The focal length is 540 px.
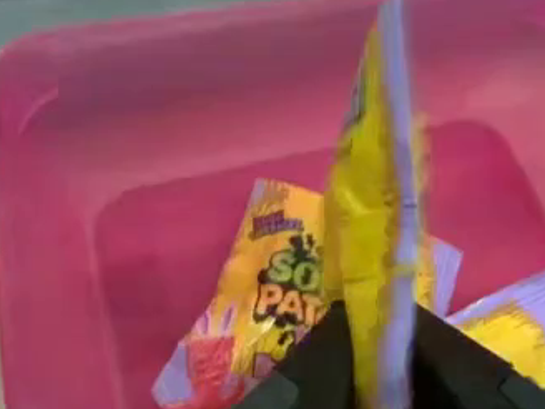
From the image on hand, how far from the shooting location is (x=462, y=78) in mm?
210

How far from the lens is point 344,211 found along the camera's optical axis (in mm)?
93

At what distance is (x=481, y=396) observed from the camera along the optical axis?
6.4 centimetres

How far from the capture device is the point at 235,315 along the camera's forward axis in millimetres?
168

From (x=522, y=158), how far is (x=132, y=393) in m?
0.17

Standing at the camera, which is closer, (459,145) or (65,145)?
(65,145)

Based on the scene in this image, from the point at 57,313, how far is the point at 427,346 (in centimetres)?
10.5

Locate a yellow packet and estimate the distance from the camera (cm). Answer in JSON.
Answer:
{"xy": [378, 241], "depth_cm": 8.6}

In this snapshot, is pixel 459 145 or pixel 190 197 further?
pixel 459 145

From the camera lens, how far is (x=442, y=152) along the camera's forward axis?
0.21 m

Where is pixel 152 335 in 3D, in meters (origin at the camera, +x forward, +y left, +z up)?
(0.176, 0.038, -0.042)

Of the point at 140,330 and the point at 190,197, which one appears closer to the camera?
the point at 140,330

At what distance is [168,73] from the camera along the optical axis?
0.16 m

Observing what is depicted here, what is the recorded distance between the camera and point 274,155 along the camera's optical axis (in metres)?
0.21

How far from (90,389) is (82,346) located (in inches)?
0.50

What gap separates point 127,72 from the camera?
0.517ft

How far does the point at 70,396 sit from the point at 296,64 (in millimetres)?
115

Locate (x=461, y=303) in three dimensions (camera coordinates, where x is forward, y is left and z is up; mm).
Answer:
(185, -67, -35)
